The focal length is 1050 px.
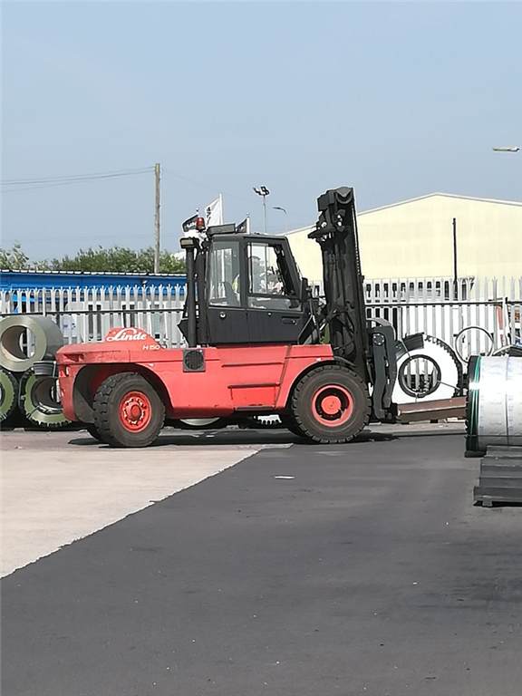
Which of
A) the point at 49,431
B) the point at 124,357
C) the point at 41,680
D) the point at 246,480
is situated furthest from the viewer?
the point at 49,431

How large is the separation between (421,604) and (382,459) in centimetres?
719

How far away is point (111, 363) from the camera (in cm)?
1544

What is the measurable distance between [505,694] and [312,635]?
1.30 metres

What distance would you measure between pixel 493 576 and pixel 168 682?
106 inches

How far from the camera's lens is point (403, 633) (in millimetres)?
5863

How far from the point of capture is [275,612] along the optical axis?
21.0ft

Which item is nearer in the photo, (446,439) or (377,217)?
(446,439)

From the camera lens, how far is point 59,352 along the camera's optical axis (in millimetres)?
15688

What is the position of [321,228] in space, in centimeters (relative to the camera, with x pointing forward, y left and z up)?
(1580, -91, 179)

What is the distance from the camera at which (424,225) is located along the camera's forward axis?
67000 millimetres

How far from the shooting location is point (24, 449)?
15.6 m

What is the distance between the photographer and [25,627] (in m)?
6.27

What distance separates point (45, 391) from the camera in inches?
736

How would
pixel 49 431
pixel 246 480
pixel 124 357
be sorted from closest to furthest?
pixel 246 480 < pixel 124 357 < pixel 49 431

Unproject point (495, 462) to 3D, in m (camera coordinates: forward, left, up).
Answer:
(10.25, -2.28, -1.12)

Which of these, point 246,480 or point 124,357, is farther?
point 124,357

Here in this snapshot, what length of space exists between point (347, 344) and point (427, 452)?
2.48 m

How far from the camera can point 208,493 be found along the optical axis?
10805 mm

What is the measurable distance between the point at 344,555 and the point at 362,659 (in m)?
2.39

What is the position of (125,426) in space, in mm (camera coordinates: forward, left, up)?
(15320, 1975, -1143)

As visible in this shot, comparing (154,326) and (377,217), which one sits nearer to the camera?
(154,326)

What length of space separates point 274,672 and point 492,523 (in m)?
4.02
